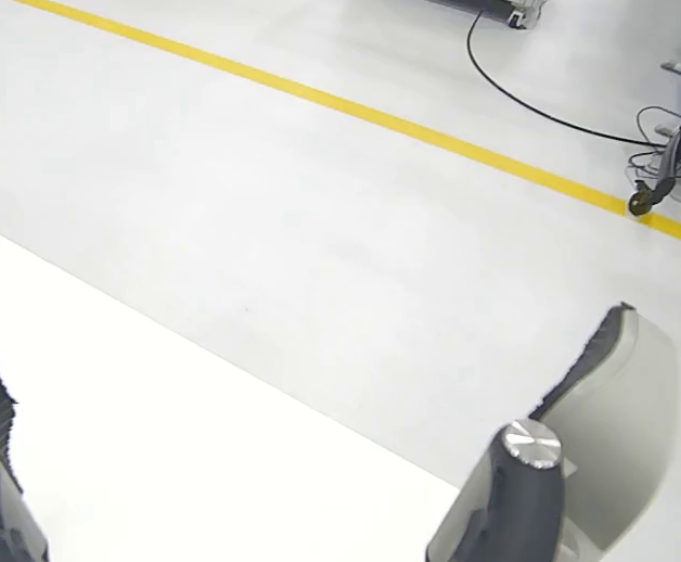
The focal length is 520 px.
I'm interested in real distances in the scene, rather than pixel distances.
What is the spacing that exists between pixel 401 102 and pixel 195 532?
6.273 ft

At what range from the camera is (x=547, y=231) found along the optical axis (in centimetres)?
166.2

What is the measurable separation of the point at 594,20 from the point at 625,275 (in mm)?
2151

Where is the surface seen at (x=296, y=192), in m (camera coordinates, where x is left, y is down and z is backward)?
(0.144, -0.266, -1.546)

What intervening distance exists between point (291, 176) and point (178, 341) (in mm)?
1202

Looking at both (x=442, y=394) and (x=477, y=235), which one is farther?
(x=477, y=235)

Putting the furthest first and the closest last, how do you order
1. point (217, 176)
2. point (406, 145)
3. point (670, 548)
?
1. point (406, 145)
2. point (217, 176)
3. point (670, 548)

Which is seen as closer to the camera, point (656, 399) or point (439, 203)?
point (656, 399)

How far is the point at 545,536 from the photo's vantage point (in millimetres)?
71

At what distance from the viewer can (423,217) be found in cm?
159.1

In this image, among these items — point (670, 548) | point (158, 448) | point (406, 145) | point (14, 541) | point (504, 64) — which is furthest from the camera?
point (504, 64)

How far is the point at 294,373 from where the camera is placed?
1137 mm

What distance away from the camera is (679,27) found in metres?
3.276

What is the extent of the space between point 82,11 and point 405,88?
1.369m

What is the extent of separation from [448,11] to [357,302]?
2.059m

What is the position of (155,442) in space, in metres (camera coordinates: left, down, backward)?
(0.147, 0.127, -0.387)

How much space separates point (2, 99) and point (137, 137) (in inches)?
18.95

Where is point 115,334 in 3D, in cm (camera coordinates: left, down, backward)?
(20.3, 4.7, -43.8)

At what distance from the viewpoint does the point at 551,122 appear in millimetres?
2156

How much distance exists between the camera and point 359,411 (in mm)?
1114

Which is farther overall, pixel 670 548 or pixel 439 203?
pixel 439 203

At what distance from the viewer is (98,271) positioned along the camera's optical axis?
1.196 meters

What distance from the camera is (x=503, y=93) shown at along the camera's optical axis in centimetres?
224.2
